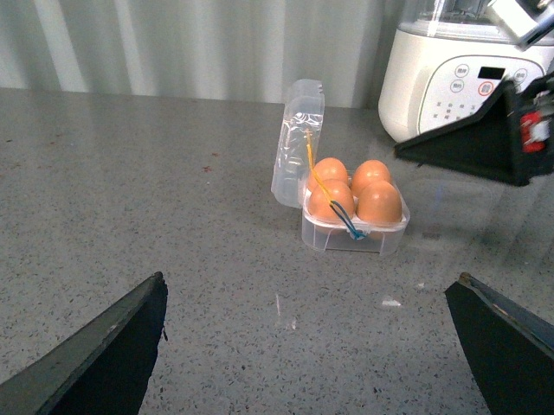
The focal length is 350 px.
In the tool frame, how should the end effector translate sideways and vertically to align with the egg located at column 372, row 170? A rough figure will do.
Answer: It's 0.09 m right and 0.07 m down.
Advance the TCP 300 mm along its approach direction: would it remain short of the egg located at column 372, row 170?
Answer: nope
